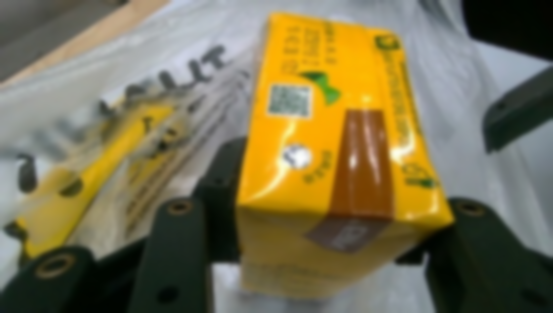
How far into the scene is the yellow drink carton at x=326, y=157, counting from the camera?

6.7 centimeters.

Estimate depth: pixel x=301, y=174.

6.4 centimeters.

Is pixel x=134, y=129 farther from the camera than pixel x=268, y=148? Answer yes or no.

Yes.

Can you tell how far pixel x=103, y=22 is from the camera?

28.4 centimeters.

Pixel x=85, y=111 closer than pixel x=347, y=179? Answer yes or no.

No.

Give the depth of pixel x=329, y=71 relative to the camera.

8.1 centimeters.

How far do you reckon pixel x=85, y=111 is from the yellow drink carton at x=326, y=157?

11.2 centimeters.

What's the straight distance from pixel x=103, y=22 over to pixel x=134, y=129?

21.8 centimeters.

